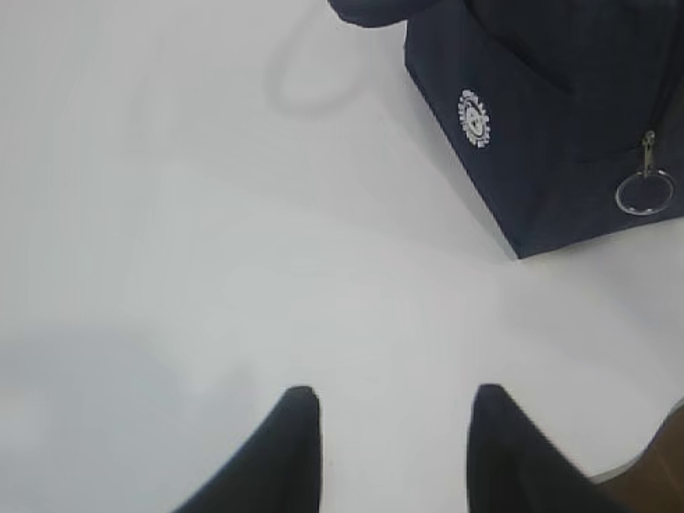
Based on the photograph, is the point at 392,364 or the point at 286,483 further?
the point at 392,364

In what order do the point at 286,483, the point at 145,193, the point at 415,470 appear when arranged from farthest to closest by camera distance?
the point at 145,193
the point at 415,470
the point at 286,483

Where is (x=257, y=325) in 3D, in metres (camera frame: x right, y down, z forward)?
(-0.051, 0.042, 0.420)

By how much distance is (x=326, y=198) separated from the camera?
0.468m

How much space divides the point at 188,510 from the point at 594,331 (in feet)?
1.120

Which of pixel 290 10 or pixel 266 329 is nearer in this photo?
pixel 266 329

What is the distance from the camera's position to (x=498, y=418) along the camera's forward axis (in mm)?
103

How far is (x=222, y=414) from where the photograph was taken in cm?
38.9

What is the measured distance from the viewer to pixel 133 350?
42.3 centimetres

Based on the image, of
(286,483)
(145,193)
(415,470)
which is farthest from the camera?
(145,193)

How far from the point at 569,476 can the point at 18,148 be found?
544 millimetres

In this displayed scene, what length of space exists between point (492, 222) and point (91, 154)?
0.304 meters

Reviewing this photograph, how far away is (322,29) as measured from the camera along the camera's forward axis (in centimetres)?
57.2

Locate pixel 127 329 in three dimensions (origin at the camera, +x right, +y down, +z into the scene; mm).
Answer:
(-132, 45, 432)

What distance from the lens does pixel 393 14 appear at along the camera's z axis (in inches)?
13.54

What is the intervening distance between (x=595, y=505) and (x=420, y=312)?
1.070ft

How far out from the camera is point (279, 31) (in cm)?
58.0

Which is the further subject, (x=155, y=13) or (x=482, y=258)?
(x=155, y=13)

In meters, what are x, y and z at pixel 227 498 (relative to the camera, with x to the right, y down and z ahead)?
(-0.013, 0.029, 0.083)

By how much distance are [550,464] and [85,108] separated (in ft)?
1.782

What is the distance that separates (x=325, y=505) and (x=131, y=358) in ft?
0.494

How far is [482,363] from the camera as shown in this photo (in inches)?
15.03

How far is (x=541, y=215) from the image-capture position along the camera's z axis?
383mm
